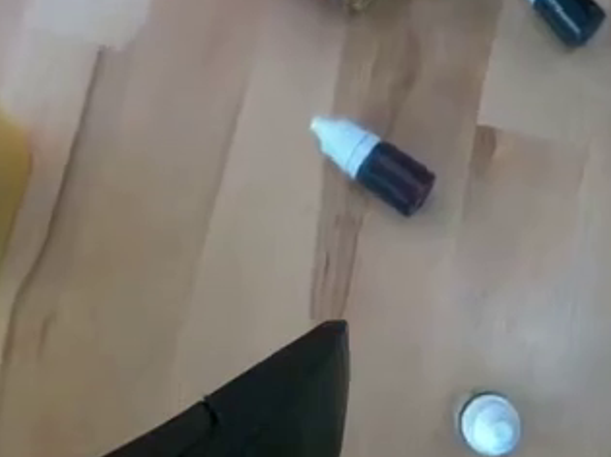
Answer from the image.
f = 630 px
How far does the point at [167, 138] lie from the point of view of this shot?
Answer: 247 mm
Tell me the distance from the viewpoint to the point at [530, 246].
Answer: 223 mm
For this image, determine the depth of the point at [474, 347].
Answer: 219 mm
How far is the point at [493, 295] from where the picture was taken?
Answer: 221 mm
